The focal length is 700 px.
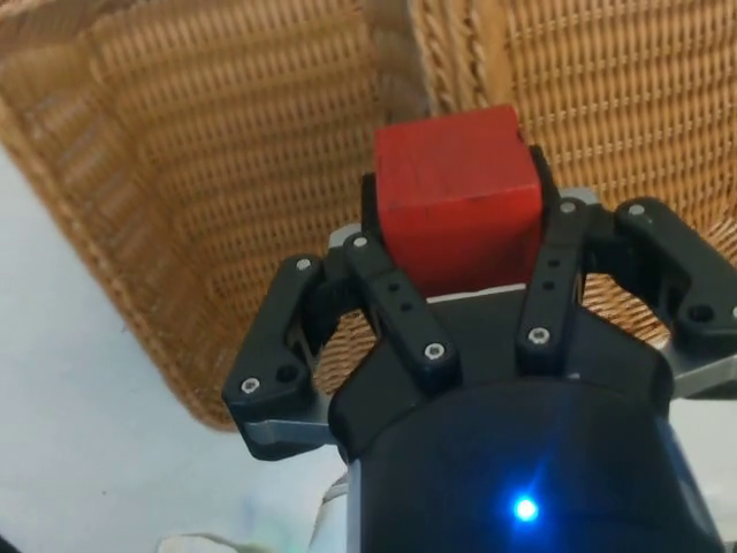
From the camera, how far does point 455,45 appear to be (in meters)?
0.29

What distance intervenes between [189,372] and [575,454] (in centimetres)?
35.2

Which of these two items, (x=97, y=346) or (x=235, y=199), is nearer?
(x=235, y=199)

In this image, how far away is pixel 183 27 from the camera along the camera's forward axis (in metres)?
0.33

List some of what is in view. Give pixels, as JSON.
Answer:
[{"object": "cube", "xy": [460, 191]}]

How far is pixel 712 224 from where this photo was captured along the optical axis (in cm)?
43.7

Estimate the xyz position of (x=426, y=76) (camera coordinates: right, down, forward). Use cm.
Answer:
(2.4, -9.2, 30.4)

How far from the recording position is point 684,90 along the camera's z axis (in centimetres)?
37.2

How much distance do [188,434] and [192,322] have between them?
0.17 metres

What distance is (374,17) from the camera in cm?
33.2

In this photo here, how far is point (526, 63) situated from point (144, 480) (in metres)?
0.46

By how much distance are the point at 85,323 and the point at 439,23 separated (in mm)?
314

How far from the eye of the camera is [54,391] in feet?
1.70

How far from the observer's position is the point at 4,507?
61.6cm

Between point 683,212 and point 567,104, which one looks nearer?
point 567,104

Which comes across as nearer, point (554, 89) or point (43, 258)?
point (554, 89)

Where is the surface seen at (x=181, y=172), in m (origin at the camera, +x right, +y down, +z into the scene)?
(-0.105, -0.064, 0.388)

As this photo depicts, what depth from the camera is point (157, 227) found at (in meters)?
0.40
